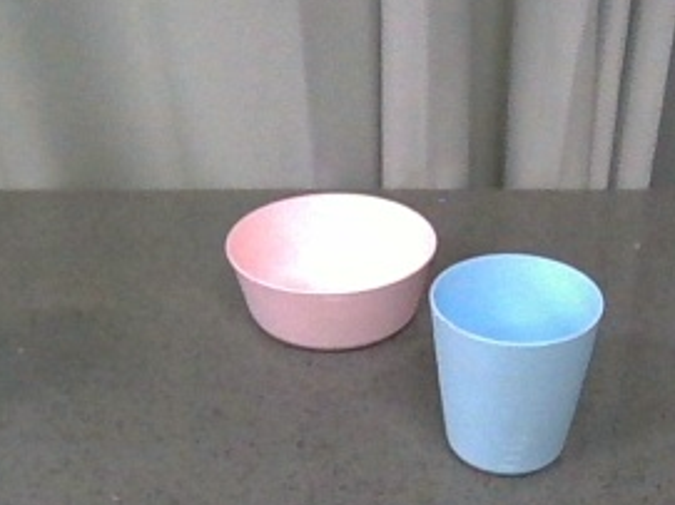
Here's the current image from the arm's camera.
(1) Pixel (x=359, y=185) or the pink bowl, farther from camera? If something is missing from the image, reply "N/A".
Solution: pixel (x=359, y=185)
(2) Depth reading at pixel (x=491, y=287), in millimetres?
Solution: 478 millimetres
